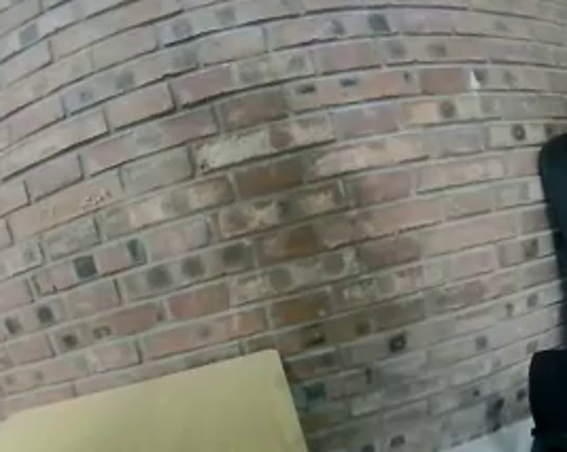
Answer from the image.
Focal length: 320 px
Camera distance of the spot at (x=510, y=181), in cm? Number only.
62.4
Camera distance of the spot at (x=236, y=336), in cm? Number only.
55.0
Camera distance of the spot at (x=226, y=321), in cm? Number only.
54.7
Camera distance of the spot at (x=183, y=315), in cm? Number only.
53.6
